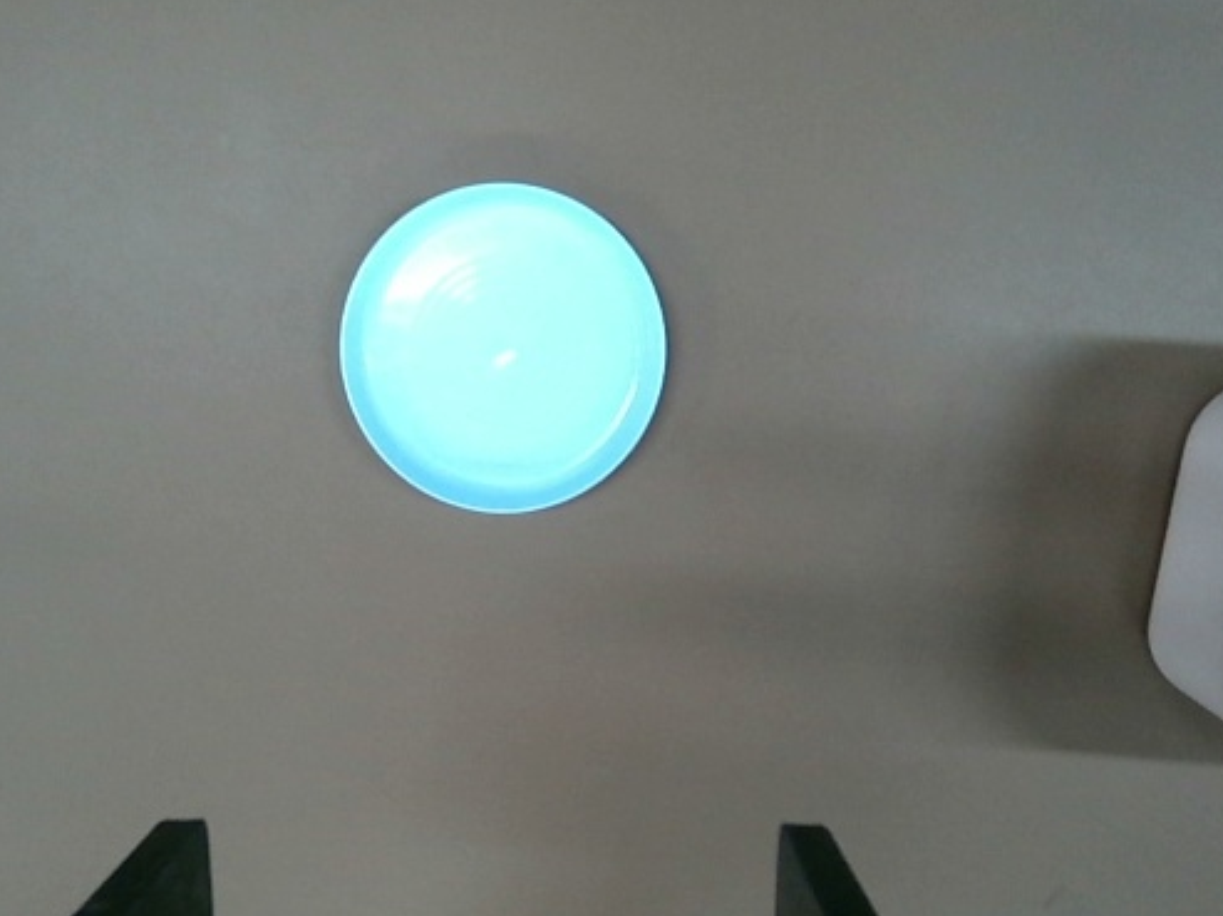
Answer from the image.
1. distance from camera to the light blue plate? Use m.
About 0.560 m
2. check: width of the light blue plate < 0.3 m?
Yes
